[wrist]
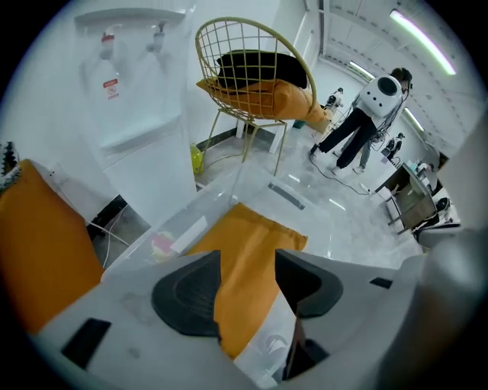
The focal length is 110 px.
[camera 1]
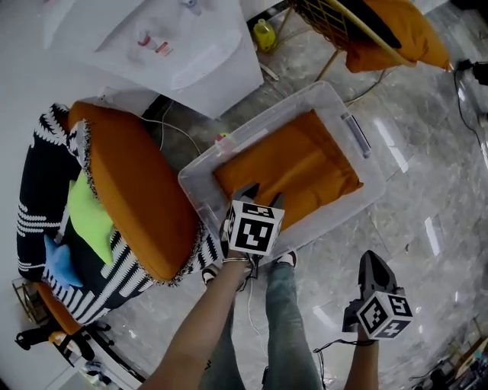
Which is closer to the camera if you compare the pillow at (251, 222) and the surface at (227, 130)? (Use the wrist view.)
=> the pillow at (251, 222)
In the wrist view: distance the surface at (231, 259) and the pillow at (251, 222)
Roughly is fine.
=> 171 mm
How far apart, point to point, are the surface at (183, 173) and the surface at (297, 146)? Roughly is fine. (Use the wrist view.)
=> 1465 mm
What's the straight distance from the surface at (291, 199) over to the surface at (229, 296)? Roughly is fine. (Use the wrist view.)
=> 407 mm
